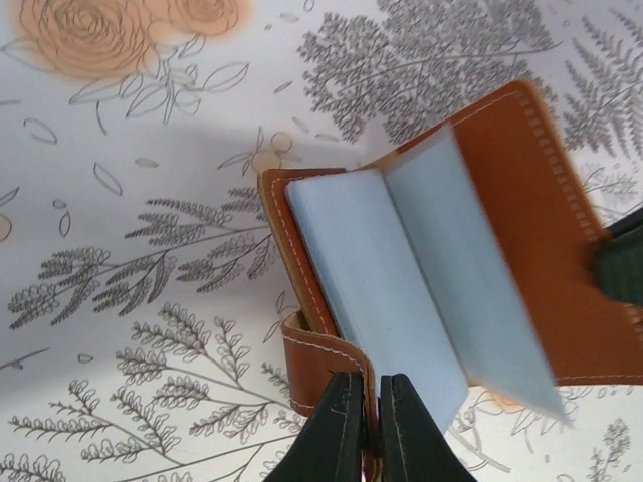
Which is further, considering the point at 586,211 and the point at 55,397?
the point at 55,397

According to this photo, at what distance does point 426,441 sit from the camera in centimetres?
6.2

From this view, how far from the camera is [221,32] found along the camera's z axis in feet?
0.57

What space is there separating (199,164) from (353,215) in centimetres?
6.7

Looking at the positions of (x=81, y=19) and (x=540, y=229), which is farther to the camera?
(x=81, y=19)

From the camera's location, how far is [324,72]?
18.6 centimetres

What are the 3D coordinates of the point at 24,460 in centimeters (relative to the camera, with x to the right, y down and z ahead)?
(-8.7, 6.5, 13.7)

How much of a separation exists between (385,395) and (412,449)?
20 mm

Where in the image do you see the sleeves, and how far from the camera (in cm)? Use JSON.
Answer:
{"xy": [388, 271], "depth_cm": 13.5}

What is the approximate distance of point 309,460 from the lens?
5.9 centimetres

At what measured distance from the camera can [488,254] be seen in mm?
125

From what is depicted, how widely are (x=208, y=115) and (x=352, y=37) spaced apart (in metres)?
0.07

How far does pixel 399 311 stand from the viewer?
0.13m

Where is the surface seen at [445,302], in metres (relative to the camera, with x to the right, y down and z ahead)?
(0.042, 0.021, 0.142)

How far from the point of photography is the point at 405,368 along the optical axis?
128 mm

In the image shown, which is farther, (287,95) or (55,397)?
(287,95)

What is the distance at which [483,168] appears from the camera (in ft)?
0.43

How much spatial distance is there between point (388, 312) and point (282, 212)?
0.04 m
